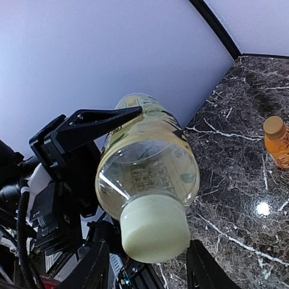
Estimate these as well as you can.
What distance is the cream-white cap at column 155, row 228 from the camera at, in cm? Its depth is about 8.1 cm.
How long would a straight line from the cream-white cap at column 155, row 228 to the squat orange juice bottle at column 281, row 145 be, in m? 0.332 m
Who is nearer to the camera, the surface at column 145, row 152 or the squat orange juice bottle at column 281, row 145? The surface at column 145, row 152 is the nearer one.
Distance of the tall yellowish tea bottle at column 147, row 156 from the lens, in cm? Maybe 11.8 cm.
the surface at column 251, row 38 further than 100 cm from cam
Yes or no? no
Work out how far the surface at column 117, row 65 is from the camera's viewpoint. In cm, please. That's 57.9 cm.
